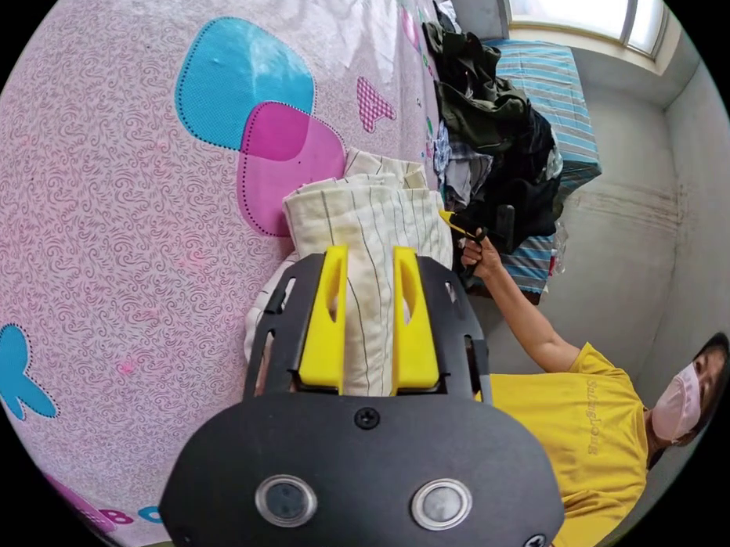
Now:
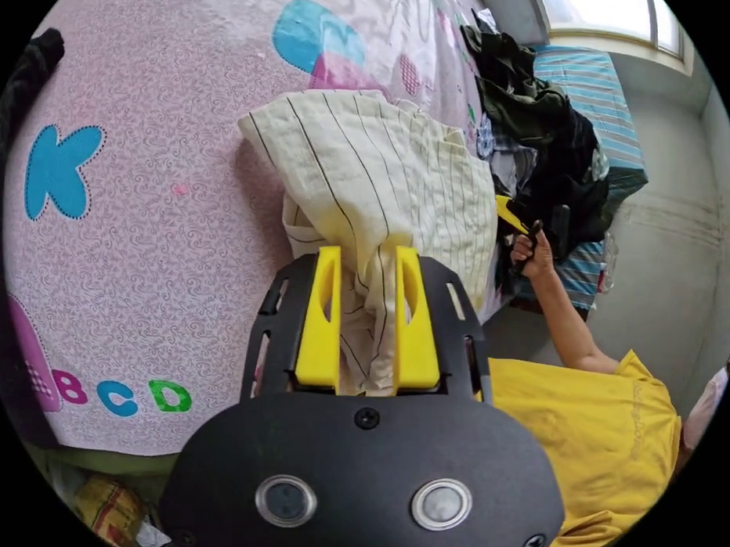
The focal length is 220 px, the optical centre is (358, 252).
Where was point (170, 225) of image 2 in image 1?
[138, 401]
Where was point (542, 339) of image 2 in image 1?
[497, 319]
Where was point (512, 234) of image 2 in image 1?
[463, 238]
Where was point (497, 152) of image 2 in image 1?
[453, 161]
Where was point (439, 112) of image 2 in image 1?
[398, 143]
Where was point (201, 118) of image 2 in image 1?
[112, 279]
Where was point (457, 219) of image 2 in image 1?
hidden
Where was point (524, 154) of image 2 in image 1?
[479, 161]
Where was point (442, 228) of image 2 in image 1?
hidden
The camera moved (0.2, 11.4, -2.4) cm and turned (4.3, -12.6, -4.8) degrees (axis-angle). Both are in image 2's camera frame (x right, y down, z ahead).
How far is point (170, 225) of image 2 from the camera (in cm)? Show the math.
In image 1: (138, 401)
Lens distortion: too large to triangulate
Depth ≈ 12.4 cm
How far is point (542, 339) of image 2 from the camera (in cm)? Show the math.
In image 1: (497, 319)
Lens distortion: too large to triangulate
Depth ≈ 135.3 cm
